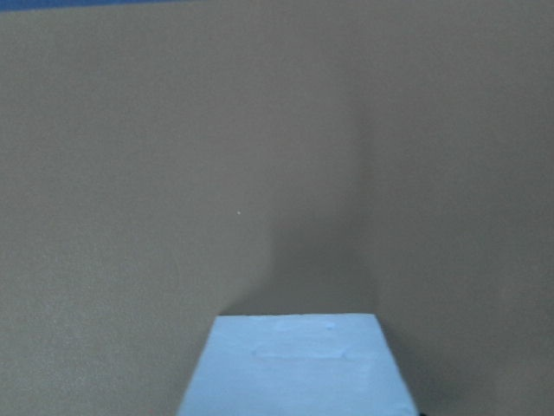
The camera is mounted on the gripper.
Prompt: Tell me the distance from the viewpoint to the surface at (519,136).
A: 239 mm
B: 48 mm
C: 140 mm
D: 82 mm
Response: C

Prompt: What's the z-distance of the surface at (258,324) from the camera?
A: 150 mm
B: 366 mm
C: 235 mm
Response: A

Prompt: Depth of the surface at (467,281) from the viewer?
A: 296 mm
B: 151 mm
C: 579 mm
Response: B

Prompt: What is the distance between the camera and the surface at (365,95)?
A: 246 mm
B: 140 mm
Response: B

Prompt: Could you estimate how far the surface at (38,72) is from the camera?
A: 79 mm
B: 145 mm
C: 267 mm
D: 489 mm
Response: B

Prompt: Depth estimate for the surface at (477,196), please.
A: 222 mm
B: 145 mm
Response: B

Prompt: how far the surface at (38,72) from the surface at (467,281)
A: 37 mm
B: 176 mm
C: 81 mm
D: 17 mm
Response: B

